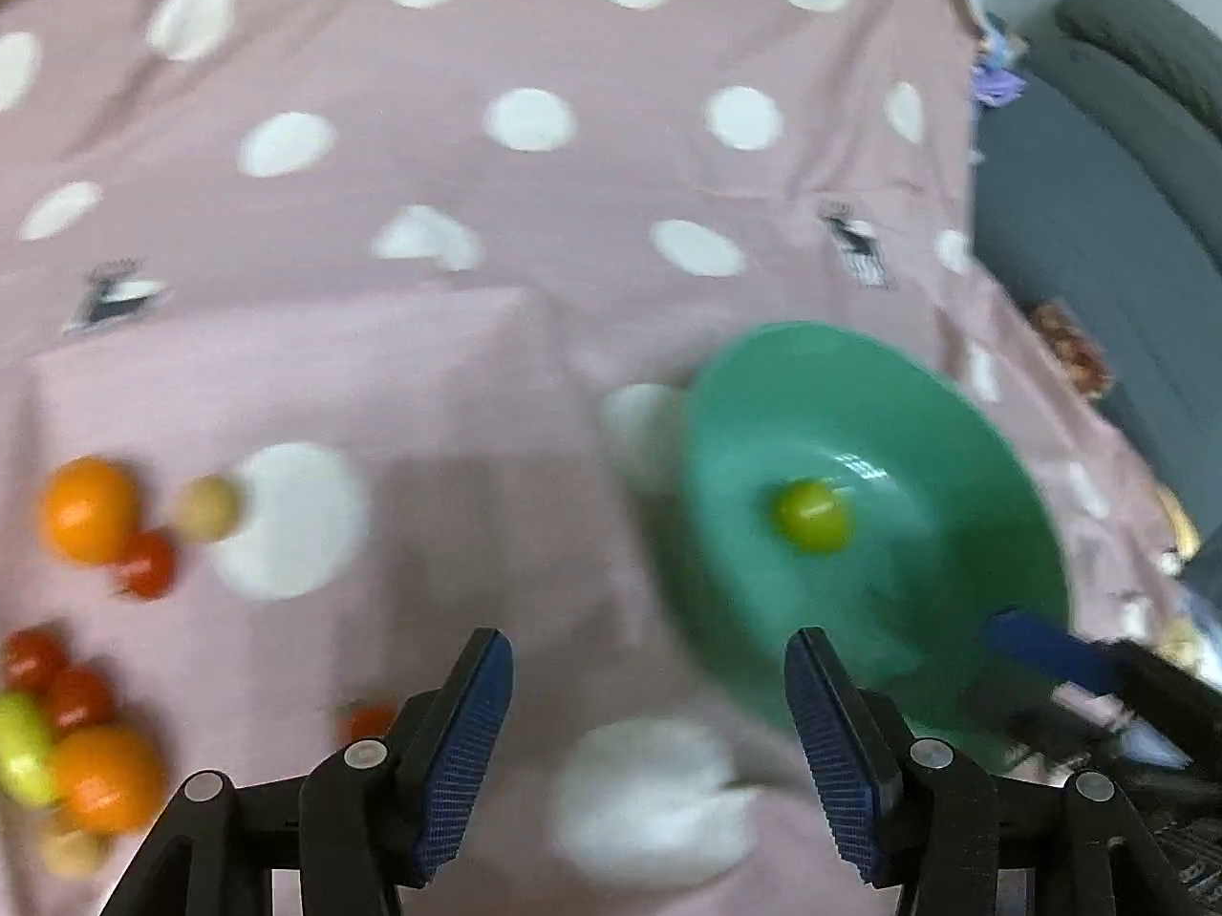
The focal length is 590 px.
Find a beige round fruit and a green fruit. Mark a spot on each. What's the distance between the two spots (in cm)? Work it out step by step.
Beige round fruit: at (208, 508), depth ≈ 18.3 cm
Green fruit: at (813, 517), depth ≈ 27.5 cm
Offset across the image ≈ 25.1 cm
Depth offset = 27.5 - 18.3 = 9.2 cm
Straight-line distance = √(offset across the image² + depth offset²) = √(25.1² + 9.2²) = 26.7 cm
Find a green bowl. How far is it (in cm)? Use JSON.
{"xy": [952, 543], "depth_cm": 30.7}
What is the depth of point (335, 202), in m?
0.32
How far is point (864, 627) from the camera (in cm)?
27.9
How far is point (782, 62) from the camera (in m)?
0.46
